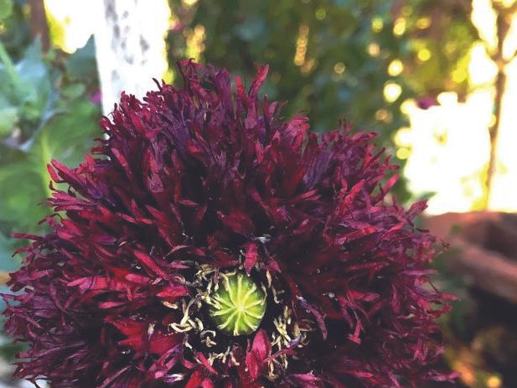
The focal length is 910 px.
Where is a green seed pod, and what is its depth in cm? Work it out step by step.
Location: (237, 305)
Edges: (236, 335), (239, 272)
Size in the image = sqrt((239 - 236)**2 + (335 - 272)**2) = 63 px
Physical size ~ 1.5 cm
Distance = focal length * physical size / size in the image = 910 * 1.5 / 63 = 21.7 cm
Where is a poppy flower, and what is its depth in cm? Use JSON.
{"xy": [226, 299], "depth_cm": 21.2}
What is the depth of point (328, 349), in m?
0.217
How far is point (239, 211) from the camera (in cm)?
20.4
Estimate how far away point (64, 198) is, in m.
0.209
